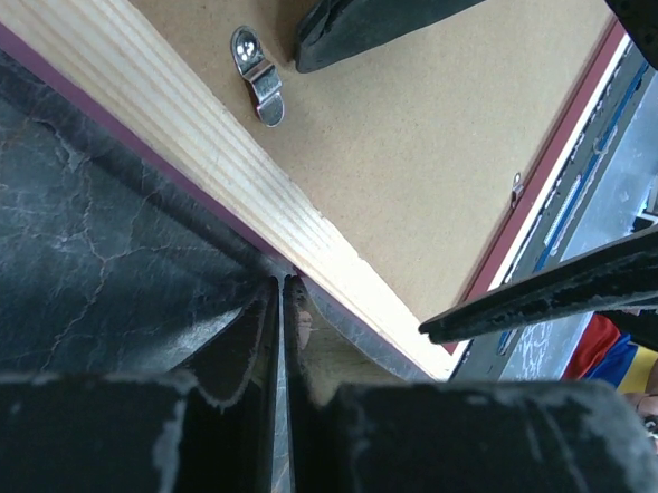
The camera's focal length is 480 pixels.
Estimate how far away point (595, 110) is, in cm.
37.8
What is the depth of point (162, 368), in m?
0.131
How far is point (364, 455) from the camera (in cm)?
3.1
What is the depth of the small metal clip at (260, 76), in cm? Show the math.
Physical size: about 2.4 cm
Edge pixels: (239, 28), (279, 121)
Apparent size = sqrt((279 - 239)^2 + (121 - 28)^2) = 101 px
Depth = focal length * physical size / apparent size = 480 * 2.4 / 101 = 11.4 cm
